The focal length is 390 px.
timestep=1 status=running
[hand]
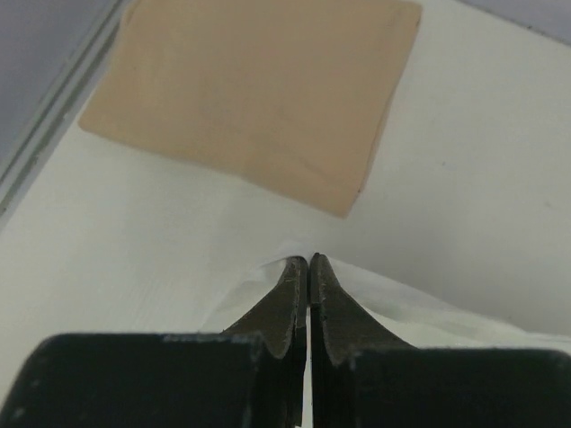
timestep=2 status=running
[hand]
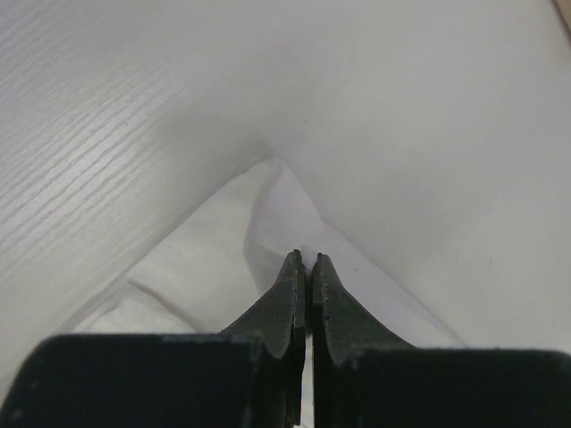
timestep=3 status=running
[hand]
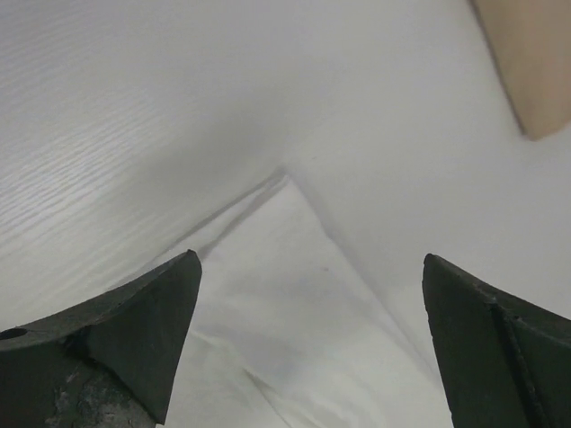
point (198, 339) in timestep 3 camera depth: 10.4 inches
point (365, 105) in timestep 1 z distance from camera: 14.0 inches
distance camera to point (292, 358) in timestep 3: 11.4 inches
